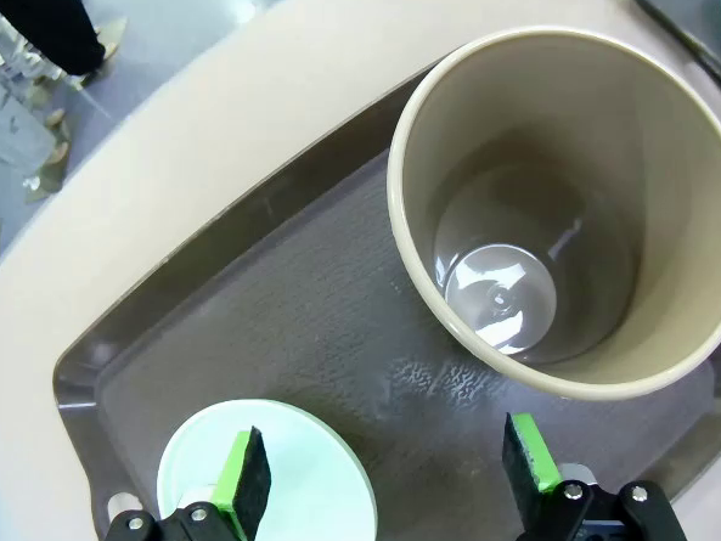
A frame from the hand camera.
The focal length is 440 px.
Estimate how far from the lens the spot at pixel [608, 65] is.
I'd say 11.3 centimetres.
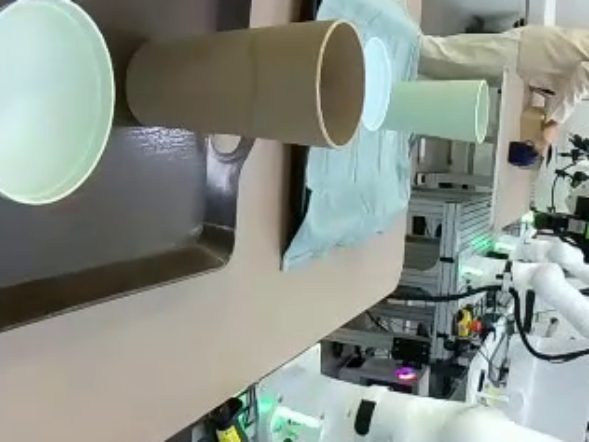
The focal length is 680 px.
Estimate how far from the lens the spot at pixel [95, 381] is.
I'd say 57.0 centimetres.
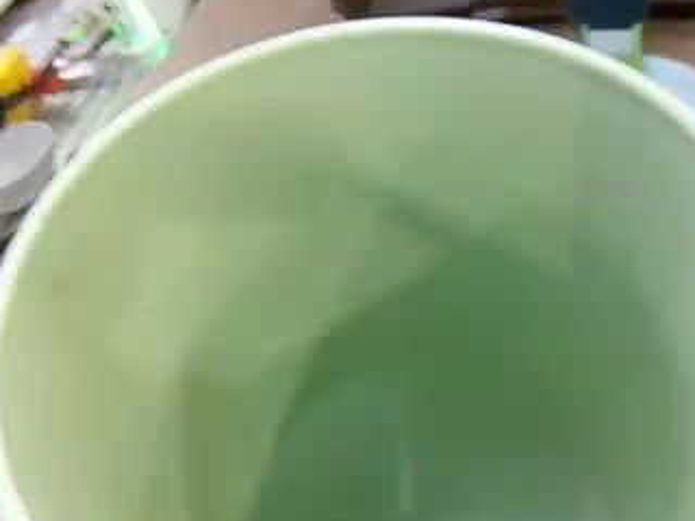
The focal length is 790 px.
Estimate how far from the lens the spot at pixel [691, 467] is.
I'd say 10.2 centimetres.
